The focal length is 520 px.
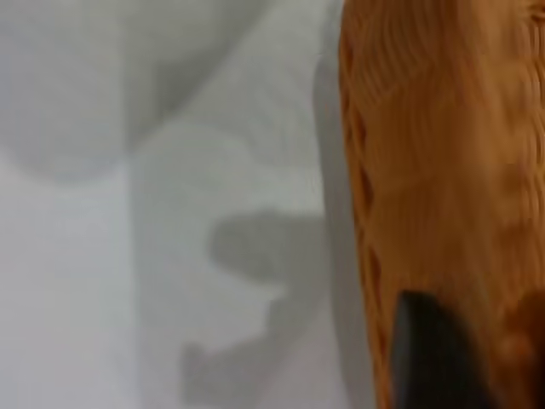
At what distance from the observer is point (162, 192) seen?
25.9 centimetres

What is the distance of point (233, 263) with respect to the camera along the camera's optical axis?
0.838 feet

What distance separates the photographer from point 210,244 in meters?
0.256

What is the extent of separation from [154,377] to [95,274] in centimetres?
5.7

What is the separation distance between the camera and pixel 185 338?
0.252 m

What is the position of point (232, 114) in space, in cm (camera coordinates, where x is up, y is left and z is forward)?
(4.9, 2.3, 26.3)

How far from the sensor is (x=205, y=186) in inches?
10.21

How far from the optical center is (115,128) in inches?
10.30

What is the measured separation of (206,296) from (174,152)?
74mm

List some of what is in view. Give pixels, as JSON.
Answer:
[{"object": "orange braid", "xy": [363, 213]}]

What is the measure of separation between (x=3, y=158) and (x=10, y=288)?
2.50 inches

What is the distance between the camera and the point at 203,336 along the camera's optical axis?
0.827ft

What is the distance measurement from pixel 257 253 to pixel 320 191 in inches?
1.73

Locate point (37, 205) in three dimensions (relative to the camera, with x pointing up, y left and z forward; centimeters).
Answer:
(0.2, 11.8, 25.7)

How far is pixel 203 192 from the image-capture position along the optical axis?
259mm
